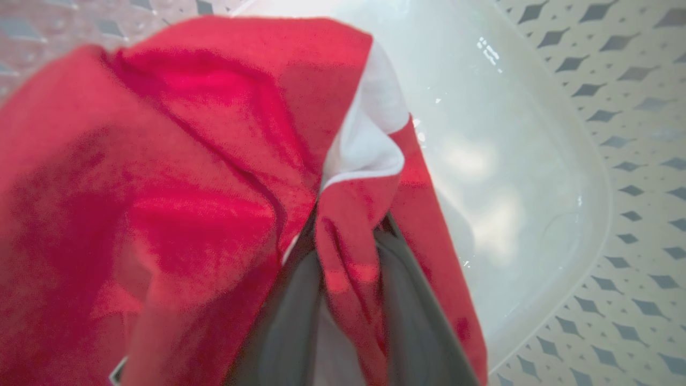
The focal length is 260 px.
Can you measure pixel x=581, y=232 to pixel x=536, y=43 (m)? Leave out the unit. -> 0.091
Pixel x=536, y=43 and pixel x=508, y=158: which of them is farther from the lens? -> pixel x=508, y=158
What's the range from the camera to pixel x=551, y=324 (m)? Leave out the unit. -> 0.120
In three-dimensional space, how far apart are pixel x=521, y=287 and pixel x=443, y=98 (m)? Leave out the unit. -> 0.102
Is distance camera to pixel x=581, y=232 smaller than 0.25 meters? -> Yes
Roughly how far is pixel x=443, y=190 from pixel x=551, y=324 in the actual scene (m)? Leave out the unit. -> 0.081
